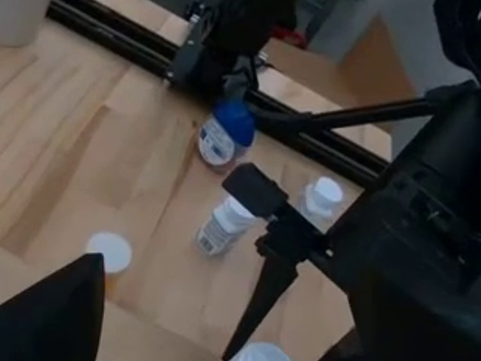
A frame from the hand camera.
Operator: How far the fingers are from the white bottle at (229, 221)? Reply in plain English.
Robot: The white bottle at (229, 221) is 44.5 cm away.
